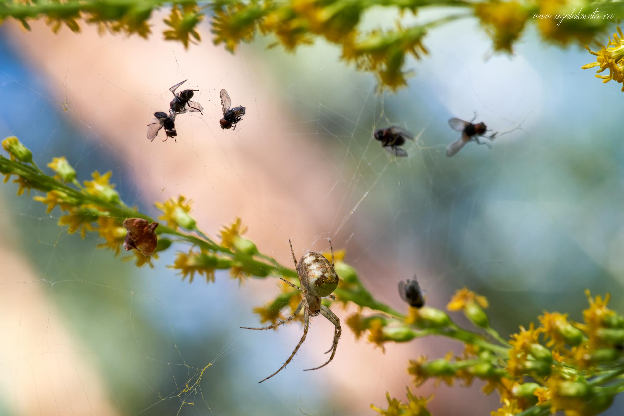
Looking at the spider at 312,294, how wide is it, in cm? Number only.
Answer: 1
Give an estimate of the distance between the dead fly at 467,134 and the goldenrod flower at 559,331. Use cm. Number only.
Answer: 3
